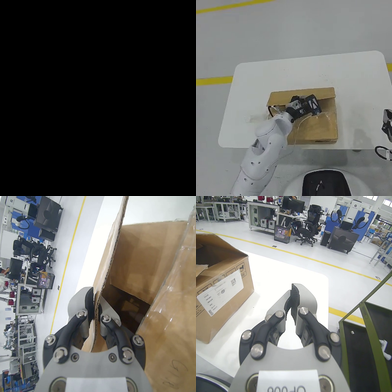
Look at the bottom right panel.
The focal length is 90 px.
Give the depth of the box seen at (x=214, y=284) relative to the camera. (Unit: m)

0.21

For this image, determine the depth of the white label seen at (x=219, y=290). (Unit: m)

0.23

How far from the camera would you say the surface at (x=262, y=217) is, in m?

3.04

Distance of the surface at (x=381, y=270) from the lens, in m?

2.86

